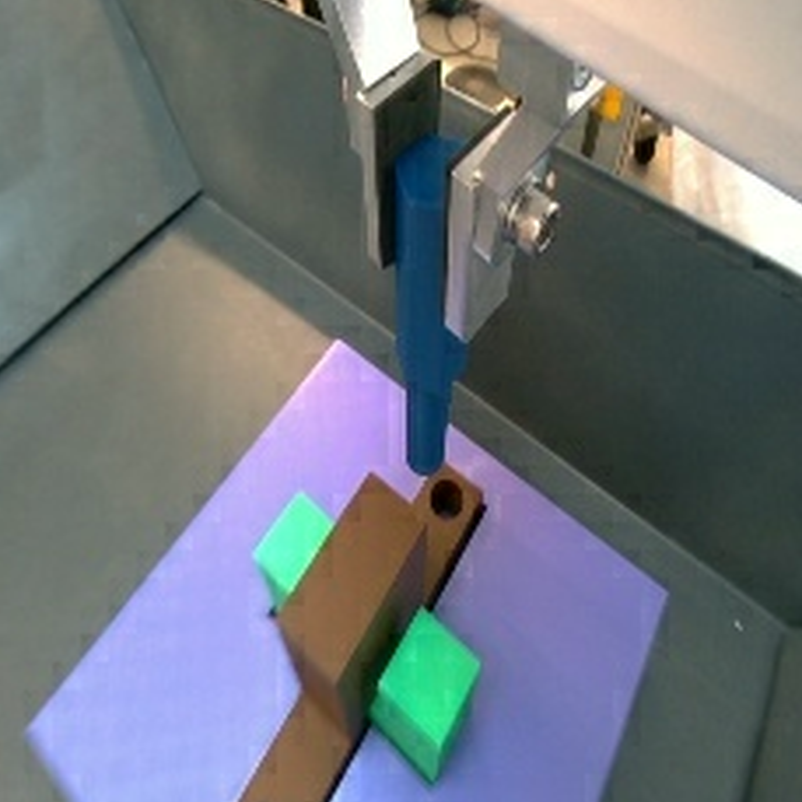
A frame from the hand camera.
Query: Compute the real length of the green block at (x=425, y=695).
Result: 5.3 cm
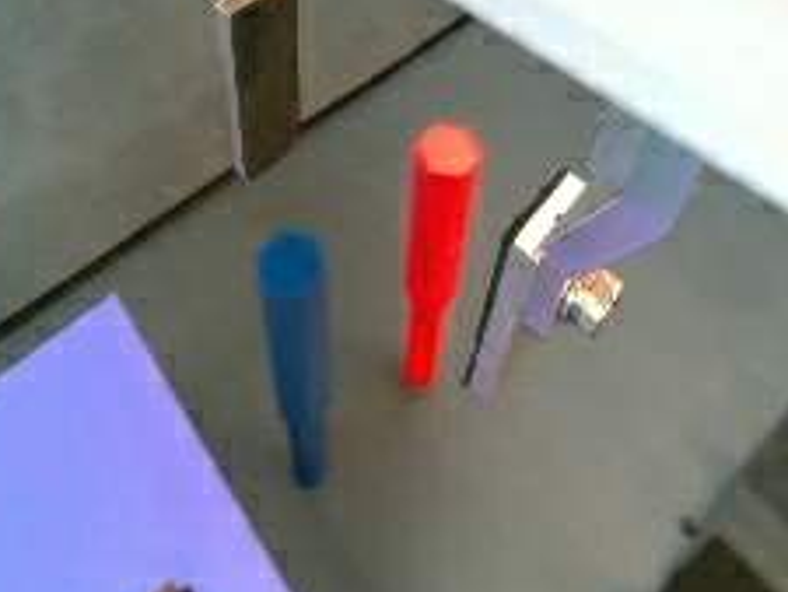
Query: Compute the real length of the red peg.
Result: 9.8 cm
